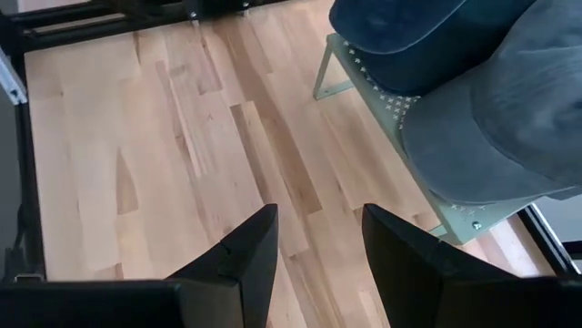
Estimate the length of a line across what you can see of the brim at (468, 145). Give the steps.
True span ~ 15.1 cm
Edge pixels: (431, 92), (505, 199)
Apparent span = sqrt((505 - 431)**2 + (199 - 92)**2) = 130 px
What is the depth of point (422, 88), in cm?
38.1
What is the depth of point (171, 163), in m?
0.485
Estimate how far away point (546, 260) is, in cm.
48.3
